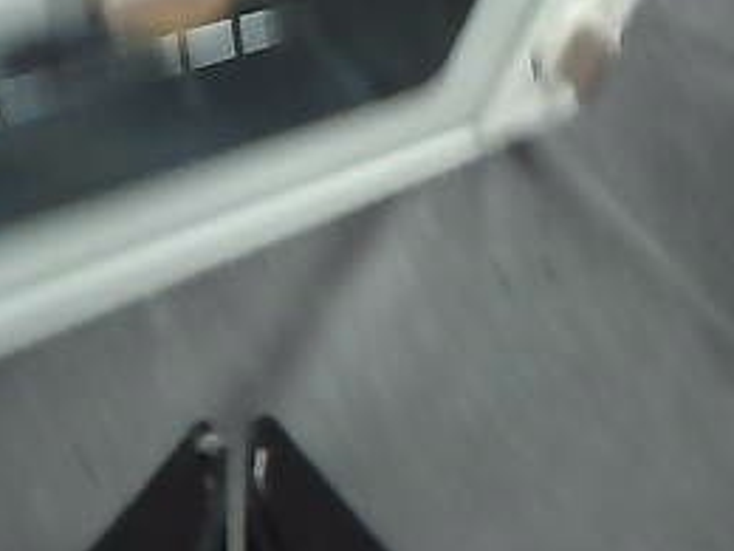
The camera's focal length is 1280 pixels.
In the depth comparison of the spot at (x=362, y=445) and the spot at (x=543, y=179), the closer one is the spot at (x=362, y=445).
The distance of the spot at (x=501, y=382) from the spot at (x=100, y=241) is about 17 cm.
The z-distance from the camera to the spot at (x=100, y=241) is 42 cm.
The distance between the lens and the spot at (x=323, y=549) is 9 cm.
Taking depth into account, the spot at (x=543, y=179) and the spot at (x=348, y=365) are 15 cm apart.
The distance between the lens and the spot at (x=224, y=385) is 46 cm.
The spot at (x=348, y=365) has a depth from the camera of 48 cm.
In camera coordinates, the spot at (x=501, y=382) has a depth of 50 cm.
